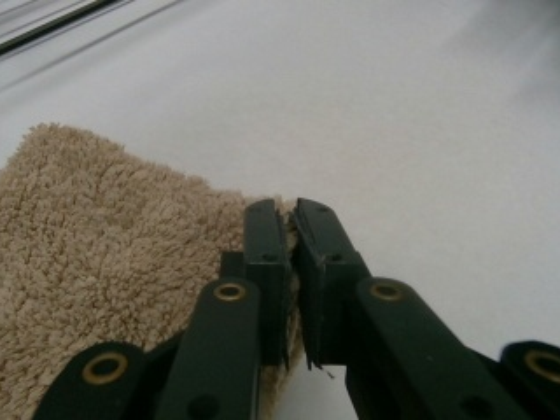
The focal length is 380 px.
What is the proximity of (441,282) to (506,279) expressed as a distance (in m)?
0.028

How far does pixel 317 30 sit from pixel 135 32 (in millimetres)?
107

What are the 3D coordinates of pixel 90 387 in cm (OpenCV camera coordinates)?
(-2.5, 2.4, 4.8)

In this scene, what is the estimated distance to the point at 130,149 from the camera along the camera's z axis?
16.9 centimetres

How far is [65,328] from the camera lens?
86 millimetres

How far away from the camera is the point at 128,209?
0.108 metres

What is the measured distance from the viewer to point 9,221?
3.93 inches

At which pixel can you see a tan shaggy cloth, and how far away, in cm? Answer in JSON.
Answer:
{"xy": [51, 254], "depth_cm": 9.4}

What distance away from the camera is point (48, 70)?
0.187m

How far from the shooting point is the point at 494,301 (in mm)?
155

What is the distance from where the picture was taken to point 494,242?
0.169 metres

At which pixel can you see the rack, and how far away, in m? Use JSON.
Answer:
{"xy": [34, 27], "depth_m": 0.203}

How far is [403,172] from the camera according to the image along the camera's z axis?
0.182m

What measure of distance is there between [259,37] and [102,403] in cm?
21.6

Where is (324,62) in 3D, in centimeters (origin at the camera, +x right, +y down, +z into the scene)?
(2.5, -8.3, 21.7)

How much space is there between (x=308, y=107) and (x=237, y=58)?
5.2cm

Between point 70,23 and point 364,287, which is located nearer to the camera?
point 364,287

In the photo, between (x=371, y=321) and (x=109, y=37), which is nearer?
(x=371, y=321)
